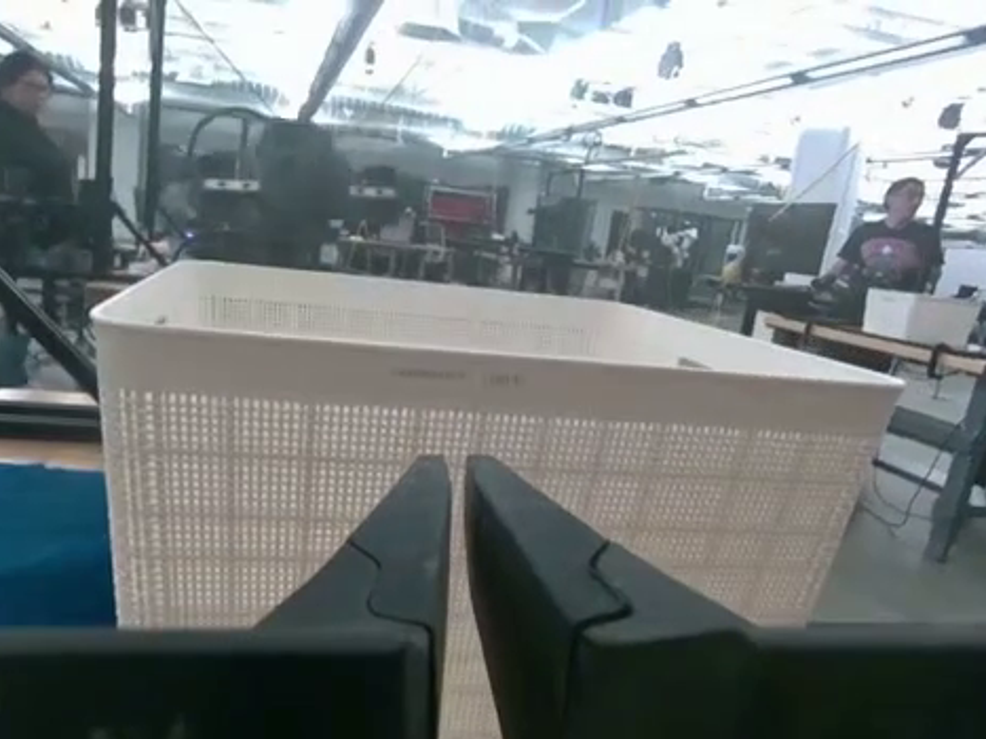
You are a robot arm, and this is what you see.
<question>From the wrist camera view, how far is the tub near x=571, y=465 from the fingertips, in centimetres? Round it. Digits only.</question>
<answer>19</answer>
